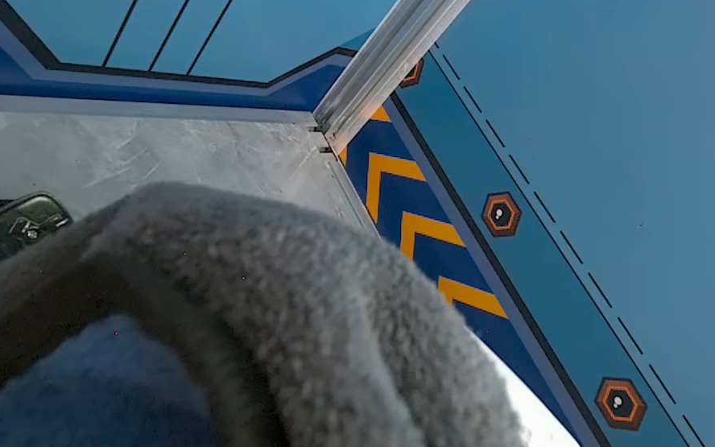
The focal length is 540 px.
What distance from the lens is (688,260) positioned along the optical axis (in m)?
0.432

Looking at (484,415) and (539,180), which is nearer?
(484,415)

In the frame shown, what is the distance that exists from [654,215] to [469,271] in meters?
0.198

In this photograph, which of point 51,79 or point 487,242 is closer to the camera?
point 51,79

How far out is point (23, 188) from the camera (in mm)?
403

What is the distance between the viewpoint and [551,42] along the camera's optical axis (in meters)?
0.491

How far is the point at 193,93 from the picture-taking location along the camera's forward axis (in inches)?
21.23

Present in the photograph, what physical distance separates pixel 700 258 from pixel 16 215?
1.595ft

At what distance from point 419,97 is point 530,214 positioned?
18.0 centimetres

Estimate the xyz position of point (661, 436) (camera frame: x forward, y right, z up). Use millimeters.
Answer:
(463, 269, -175)

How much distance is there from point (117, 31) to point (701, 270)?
51.1 cm

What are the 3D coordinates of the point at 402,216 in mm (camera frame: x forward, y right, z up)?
(624, 55, 10)

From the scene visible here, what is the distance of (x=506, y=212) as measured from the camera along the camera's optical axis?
541 mm

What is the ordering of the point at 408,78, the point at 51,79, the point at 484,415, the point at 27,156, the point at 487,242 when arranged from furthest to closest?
the point at 408,78, the point at 487,242, the point at 51,79, the point at 27,156, the point at 484,415

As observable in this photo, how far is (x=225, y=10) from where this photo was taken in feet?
1.567

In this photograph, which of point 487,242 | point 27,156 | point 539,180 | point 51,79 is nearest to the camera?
point 27,156

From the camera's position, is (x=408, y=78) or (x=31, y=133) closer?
(x=31, y=133)

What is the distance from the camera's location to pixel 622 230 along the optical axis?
46.6 centimetres

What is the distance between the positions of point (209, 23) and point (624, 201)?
0.397 metres

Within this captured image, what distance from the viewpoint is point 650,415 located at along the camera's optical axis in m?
0.467

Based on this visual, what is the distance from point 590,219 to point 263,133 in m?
0.334

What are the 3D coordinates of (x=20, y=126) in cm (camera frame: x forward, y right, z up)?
(42.5, -23.2, 6.8)

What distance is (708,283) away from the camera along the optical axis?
42.3 centimetres
